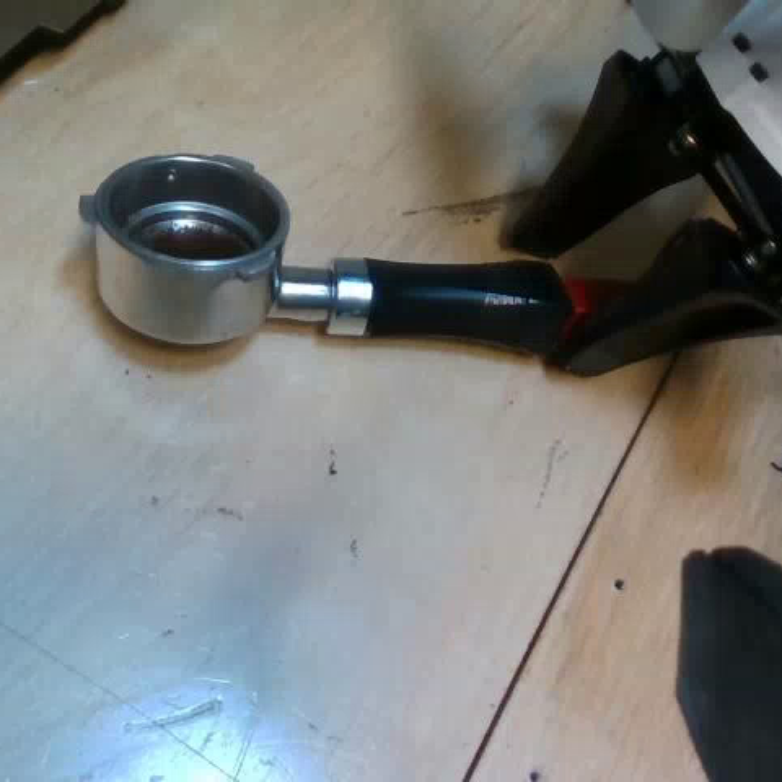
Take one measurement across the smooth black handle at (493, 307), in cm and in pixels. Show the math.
True size ≈ 6.9 cm
Edge pixels: (371, 306), (570, 308)
Size in pixels = √((570 - 371)² + (308 - 306)²) = 199 px
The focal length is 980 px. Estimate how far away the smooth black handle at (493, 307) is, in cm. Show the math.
Distance = focal length × true size / size in pixels = 980 × 6.9 / 199 = 34.0 cm
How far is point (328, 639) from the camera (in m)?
0.294
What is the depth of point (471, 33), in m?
0.428
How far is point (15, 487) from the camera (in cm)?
29.3
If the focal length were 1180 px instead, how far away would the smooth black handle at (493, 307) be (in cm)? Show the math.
Distance = focal length × true size / size in pixels = 1180 × 6.9 / 199 = 40.9 cm
